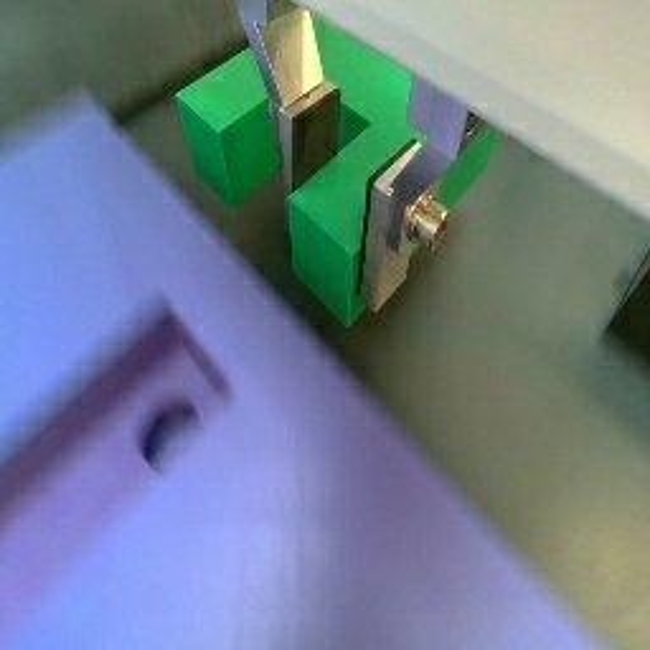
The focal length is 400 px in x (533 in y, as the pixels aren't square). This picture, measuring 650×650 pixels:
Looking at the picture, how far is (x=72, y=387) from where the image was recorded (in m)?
0.111

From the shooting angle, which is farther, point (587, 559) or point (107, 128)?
point (107, 128)

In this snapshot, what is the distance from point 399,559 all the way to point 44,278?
0.408 ft

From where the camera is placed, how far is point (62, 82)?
0.775 feet

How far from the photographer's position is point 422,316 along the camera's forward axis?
18.6cm

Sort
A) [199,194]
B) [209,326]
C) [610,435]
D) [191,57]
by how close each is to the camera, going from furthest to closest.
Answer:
[191,57], [199,194], [610,435], [209,326]

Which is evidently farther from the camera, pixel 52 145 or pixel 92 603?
pixel 52 145

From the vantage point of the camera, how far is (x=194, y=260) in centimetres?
13.0

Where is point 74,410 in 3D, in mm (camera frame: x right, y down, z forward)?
(-71, 18, 115)

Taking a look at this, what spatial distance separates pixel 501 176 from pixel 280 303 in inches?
5.58

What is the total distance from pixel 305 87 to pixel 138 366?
90mm

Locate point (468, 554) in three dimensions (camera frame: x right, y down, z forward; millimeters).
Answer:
(34, 38, 89)

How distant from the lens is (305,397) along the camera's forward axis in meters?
0.107

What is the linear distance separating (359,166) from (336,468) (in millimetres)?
93

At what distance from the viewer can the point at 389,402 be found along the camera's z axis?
0.545 feet

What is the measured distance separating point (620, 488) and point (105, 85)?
31.2 centimetres

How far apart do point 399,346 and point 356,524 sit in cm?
9.5

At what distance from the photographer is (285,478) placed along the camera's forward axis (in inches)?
3.83

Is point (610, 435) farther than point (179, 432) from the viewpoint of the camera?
Yes

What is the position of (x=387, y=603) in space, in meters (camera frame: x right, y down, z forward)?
(0.015, 0.044, 0.085)

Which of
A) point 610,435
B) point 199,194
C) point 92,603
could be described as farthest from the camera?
point 199,194

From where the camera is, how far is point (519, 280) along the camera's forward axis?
194 millimetres

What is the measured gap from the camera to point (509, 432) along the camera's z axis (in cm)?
15.9
